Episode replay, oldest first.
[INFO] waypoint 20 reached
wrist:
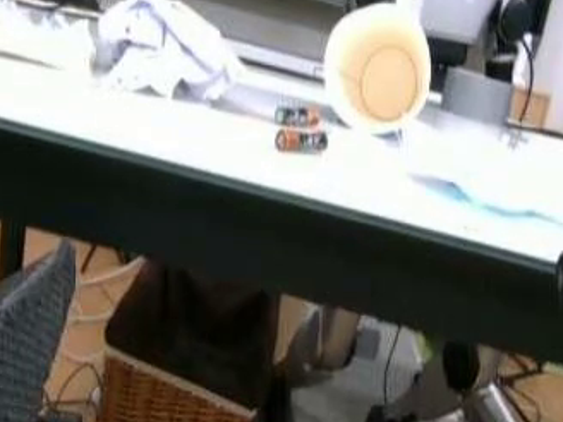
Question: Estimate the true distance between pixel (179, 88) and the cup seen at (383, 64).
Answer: approx. 18.2 centimetres

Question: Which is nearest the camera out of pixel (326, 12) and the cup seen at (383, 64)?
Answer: the cup seen at (383, 64)

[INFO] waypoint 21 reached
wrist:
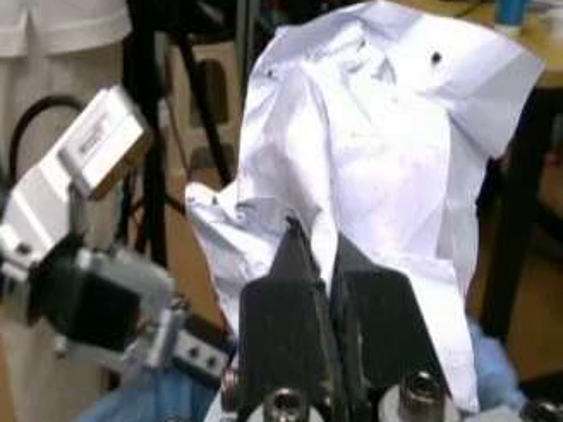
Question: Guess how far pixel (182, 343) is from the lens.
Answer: approx. 27.3 centimetres

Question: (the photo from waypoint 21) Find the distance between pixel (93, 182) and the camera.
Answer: approx. 26.3 centimetres

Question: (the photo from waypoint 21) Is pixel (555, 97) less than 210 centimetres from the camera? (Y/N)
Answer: Y

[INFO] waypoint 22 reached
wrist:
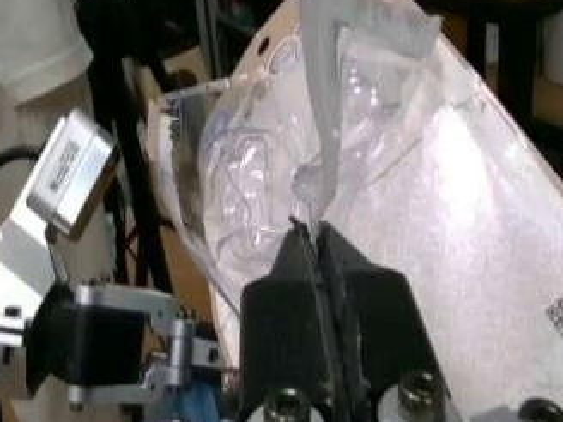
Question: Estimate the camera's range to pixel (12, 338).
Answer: approx. 22.0 centimetres

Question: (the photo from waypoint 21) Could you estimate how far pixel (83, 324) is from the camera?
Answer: approx. 25.8 centimetres

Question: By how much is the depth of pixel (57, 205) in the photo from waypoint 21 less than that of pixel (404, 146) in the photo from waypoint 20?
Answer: 21.4 centimetres

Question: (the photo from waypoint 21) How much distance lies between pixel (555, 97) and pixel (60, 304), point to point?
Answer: approx. 107.9 centimetres

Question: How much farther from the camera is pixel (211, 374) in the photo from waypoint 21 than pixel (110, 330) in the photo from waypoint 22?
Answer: 4.6 centimetres

